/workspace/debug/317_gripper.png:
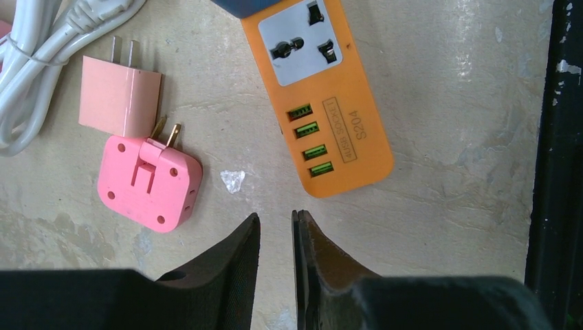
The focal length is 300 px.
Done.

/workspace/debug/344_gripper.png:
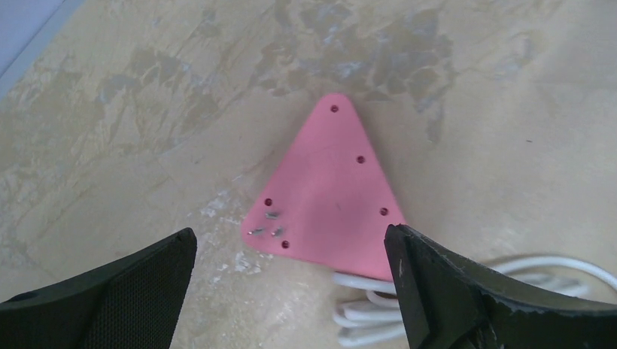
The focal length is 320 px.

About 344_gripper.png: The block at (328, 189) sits 24.1 centimeters from the camera.
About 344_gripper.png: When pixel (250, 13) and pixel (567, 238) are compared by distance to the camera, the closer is pixel (567, 238).
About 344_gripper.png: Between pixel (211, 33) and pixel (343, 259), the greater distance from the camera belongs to pixel (211, 33).
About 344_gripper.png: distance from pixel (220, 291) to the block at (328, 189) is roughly 13.0 centimeters
